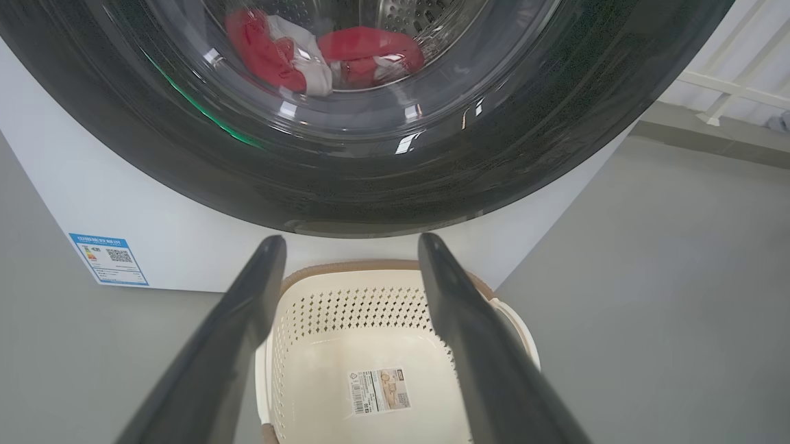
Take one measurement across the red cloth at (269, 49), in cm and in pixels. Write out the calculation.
Physical size ~ 4.3 cm
Edges: (249, 70), (282, 37)
Size in pixels = sqrt((282 - 249)**2 + (70 - 37)**2) = 47 px
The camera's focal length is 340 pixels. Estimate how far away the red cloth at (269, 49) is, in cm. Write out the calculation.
Depth = focal length * physical size / size in pixels = 340 * 4.3 / 47 = 31.1 cm
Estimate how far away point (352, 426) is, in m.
0.42
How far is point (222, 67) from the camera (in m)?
0.30
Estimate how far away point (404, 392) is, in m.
0.47
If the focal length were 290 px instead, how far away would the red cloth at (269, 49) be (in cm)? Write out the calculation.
Depth = focal length * physical size / size in pixels = 290 * 4.3 / 47 = 26.5 cm
